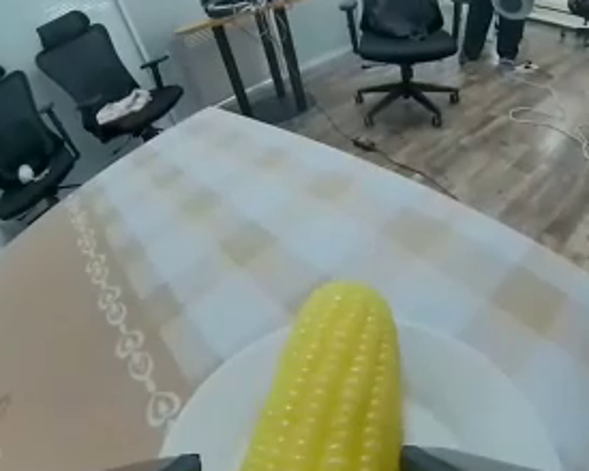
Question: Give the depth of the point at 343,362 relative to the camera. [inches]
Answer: 4.3

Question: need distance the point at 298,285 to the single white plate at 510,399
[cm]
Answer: 11.5

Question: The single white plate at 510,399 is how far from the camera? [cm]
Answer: 9.6

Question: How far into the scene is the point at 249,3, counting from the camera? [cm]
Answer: 156.7

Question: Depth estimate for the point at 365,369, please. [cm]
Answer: 10.9

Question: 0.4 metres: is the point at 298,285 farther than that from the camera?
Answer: no

